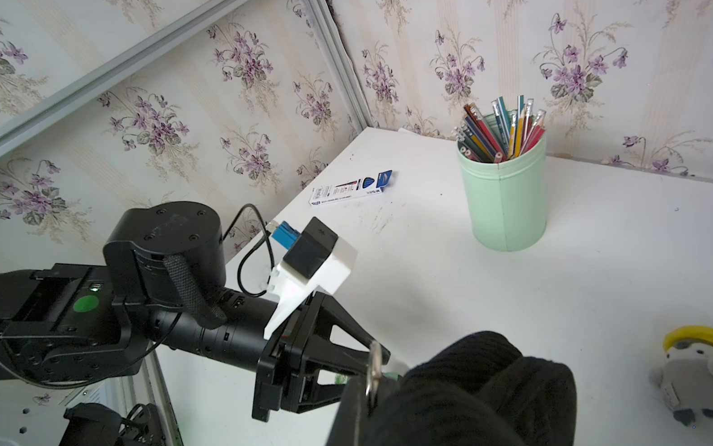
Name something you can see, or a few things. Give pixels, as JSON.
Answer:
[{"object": "bag", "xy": [470, 420]}]

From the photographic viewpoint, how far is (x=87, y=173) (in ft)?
1.827

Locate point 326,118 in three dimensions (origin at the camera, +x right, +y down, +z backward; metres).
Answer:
(-0.081, -0.266, -0.827)

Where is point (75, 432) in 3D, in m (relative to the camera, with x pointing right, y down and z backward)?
(-0.328, 0.228, -0.368)

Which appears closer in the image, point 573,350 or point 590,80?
point 573,350

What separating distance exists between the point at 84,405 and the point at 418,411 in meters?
0.502

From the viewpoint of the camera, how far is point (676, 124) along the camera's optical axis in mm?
396

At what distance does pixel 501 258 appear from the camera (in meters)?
0.431

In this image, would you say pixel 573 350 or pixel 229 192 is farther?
pixel 229 192

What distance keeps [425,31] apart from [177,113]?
51.2cm

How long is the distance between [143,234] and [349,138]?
739mm

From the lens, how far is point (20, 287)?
0.224 meters

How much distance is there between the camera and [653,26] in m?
0.358

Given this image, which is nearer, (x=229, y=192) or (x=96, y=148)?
(x=96, y=148)

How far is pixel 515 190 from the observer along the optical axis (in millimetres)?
357

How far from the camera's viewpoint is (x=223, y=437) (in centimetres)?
43.7

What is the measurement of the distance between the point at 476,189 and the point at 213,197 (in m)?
0.578

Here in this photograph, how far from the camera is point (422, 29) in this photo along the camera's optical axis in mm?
588
